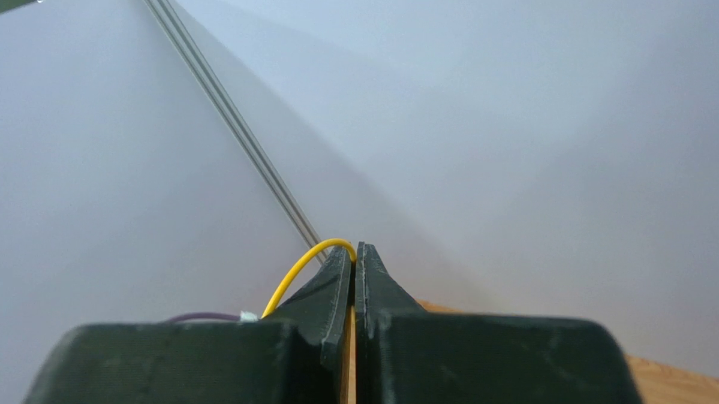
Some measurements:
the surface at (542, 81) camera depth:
18.2 inches
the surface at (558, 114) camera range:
18.7 inches
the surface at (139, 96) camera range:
31.7 inches
